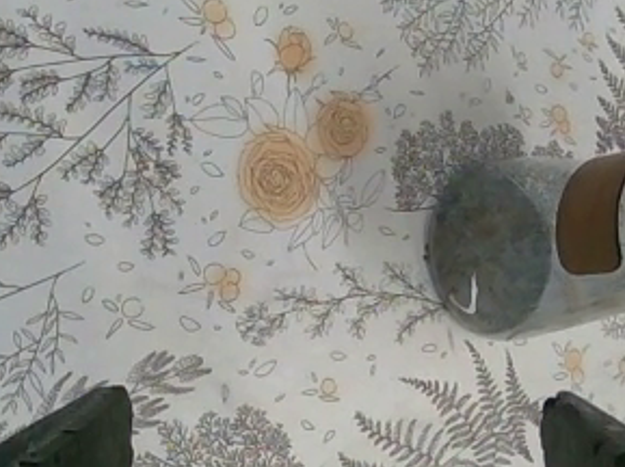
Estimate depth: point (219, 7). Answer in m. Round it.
Roughly 0.35 m.
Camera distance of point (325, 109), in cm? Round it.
Roughly 38 cm.
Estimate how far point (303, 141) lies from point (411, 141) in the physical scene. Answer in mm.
Roughly 60 mm.
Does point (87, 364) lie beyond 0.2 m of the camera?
Yes.
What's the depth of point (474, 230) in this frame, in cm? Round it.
Roughly 39 cm.
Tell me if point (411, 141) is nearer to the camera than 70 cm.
Yes.
